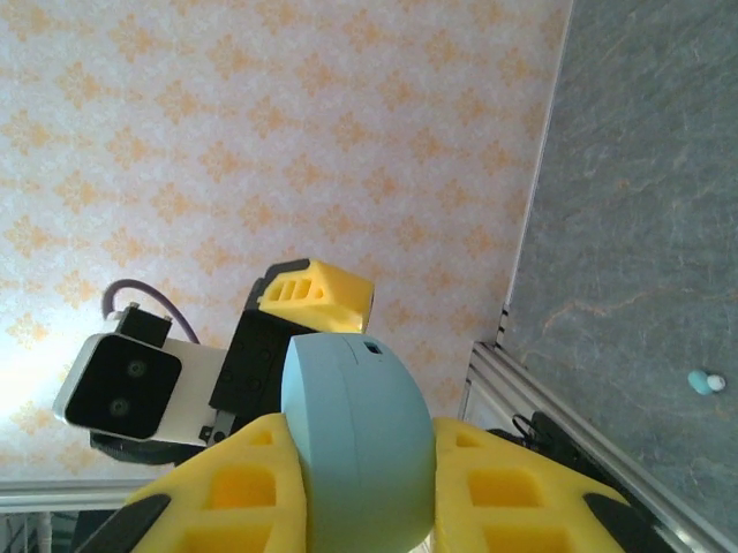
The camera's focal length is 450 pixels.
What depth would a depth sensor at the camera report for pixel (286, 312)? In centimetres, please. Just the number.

20.8

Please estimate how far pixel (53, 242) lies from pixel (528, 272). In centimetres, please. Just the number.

69.2

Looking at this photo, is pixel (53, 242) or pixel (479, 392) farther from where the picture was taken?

pixel (479, 392)

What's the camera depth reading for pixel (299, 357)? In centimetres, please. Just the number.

9.1

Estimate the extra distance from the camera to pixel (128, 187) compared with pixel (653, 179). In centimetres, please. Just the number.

17.2

